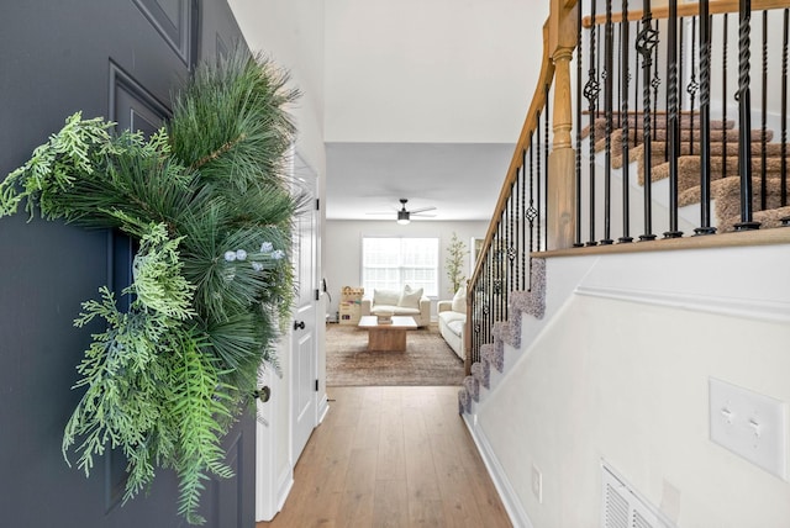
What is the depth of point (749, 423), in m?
0.712
